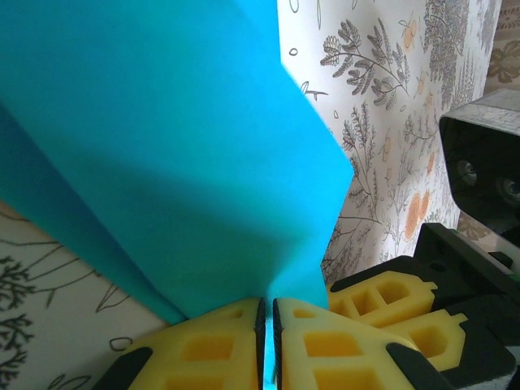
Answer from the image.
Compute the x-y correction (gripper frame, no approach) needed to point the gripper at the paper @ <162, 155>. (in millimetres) Translate 21 mm left and 52 mm up.
